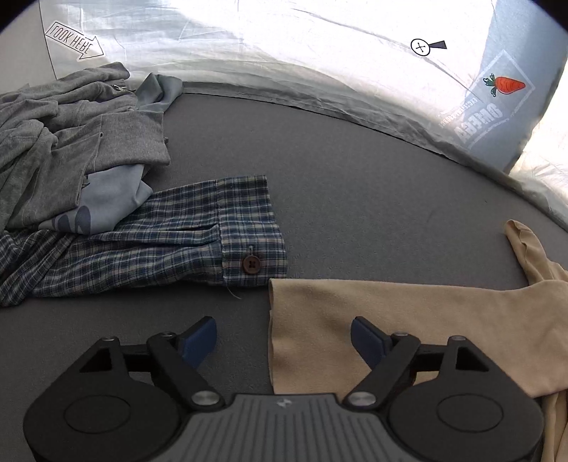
The spot at (153, 84) vs the spot at (300, 424), which is nearer the lens? Answer in a sentence. Of the spot at (153, 84) and the spot at (300, 424), the camera is closer to the spot at (300, 424).
Which of the spot at (301, 167) and the spot at (416, 97) is at the greater distance from the camera? Answer in a sentence. Comparing how far the spot at (301, 167) and the spot at (416, 97) are from the camera, the farther is the spot at (416, 97).
Any idea how far the spot at (330, 76) is from the spot at (186, 156)? Answer in a sentence. The 3D distance between the spot at (330, 76) and the spot at (186, 156) comes to 0.256 metres.
How far does the spot at (330, 76) lie from the point of view of this shot? Answer in a sentence. In camera coordinates, the spot at (330, 76) has a depth of 0.333 metres.
what depth is the spot at (186, 156) at
Answer in a sentence. The depth of the spot at (186, 156) is 0.258 metres.
what depth is the spot at (102, 264) at
Answer in a sentence. By my estimate, the spot at (102, 264) is 0.158 metres from the camera.
